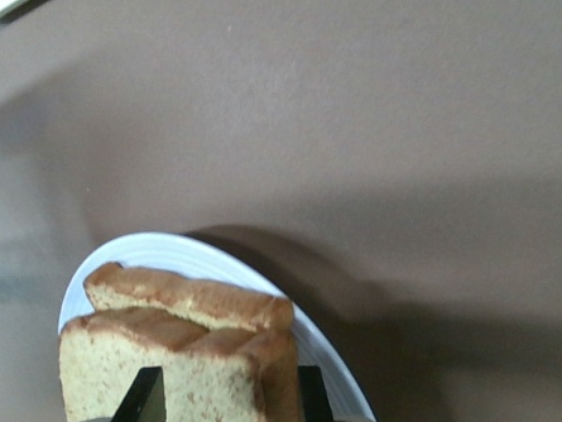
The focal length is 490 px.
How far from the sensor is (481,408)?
0.20 m

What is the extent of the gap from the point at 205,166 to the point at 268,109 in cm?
4.8

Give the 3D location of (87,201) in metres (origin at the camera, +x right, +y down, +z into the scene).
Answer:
(-0.123, -0.006, 0.306)

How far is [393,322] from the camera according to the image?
8.28 inches

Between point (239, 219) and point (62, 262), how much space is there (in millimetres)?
165

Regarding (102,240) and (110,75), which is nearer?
(110,75)

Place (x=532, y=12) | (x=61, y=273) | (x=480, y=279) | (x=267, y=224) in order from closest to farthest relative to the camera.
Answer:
(x=532, y=12) < (x=480, y=279) < (x=267, y=224) < (x=61, y=273)

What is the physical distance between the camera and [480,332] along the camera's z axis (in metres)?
0.19

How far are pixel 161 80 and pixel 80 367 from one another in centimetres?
14.7

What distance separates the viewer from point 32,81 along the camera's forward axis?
310 mm

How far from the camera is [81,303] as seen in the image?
27.0cm

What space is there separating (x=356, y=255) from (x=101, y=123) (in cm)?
17.0

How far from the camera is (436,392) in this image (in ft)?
0.68

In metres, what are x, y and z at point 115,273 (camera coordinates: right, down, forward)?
(-0.081, 0.031, 0.236)

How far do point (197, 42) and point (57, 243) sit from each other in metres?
0.18

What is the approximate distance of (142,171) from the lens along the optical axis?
0.27 metres

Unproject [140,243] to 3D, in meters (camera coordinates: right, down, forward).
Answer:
(-0.068, 0.016, 0.234)

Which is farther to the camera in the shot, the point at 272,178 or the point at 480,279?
the point at 272,178

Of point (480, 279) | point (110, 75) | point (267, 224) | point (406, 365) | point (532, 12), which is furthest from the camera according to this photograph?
point (110, 75)

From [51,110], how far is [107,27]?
0.252ft

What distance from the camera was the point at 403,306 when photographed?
8.13 inches

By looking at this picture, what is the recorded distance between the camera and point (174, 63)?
0.24 m

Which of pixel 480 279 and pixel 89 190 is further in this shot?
pixel 89 190
